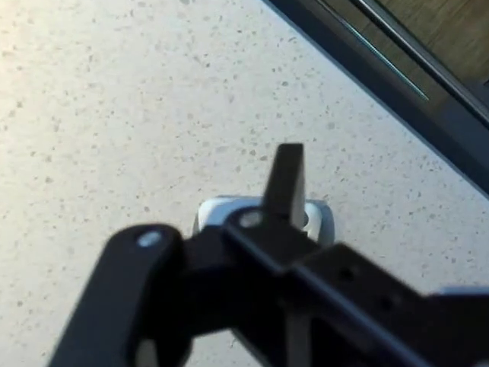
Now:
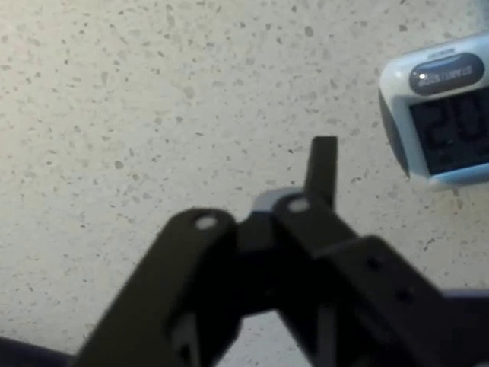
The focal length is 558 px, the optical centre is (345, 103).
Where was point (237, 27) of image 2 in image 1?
[103, 207]
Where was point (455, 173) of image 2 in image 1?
hidden
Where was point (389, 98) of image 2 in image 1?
hidden
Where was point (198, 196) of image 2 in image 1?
hidden
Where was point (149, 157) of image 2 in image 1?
[42, 295]
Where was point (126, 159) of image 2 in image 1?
[26, 298]
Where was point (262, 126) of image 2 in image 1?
hidden
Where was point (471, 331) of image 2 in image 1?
on the gripper
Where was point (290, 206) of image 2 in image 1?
on the gripper
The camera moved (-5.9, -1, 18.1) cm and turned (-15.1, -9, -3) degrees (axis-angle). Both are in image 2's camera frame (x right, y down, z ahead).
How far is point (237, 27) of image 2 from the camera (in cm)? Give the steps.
In image 1: (103, 207)
Lens distortion: small
Without the rotation = (103, 207) rotated by (15.1, 9, 3) degrees = (203, 47)
Disparity in x = 203 − 237 = -34 px
Pixels from centre = 203 − 345 = -142 px
Depth = (focal length × move right − pixels from centre × move ahead) ÷ disparity = (558 × (-5.9) − (-142) × 18.1) ÷ (-34) = (-3292.2 − (-2570.2)) ÷ (-34) = -722 ÷ (-34) = 21.2 cm
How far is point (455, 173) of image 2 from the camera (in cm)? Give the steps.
In image 1: hidden, so can't triangulate
Estimated depth ≈ 22.2 cm
